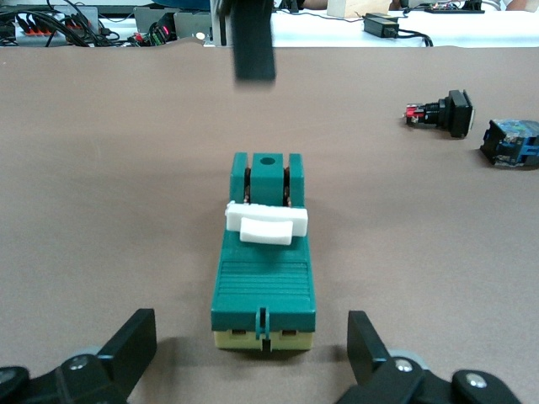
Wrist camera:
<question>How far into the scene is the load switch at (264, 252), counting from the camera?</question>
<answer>15.4 cm</answer>
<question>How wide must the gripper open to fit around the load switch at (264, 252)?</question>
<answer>4.2 cm</answer>
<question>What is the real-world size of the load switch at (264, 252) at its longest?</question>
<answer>10.7 cm</answer>
